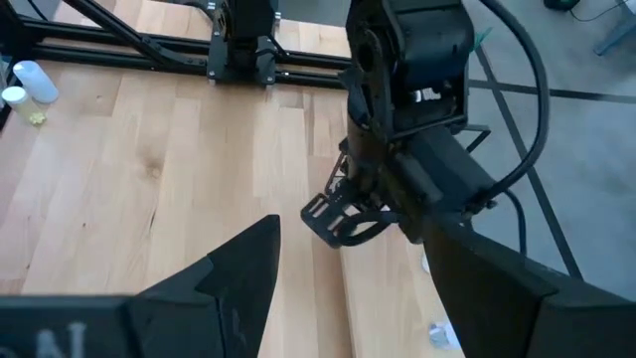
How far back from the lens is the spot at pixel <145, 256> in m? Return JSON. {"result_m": 0.452}
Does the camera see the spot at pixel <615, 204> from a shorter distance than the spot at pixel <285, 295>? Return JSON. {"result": false}
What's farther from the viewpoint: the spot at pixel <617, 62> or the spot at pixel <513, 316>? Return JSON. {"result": "spot at pixel <617, 62>"}
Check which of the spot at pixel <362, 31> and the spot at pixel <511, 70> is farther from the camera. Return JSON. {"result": "spot at pixel <511, 70>"}
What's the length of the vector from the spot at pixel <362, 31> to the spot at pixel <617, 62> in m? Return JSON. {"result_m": 3.669}
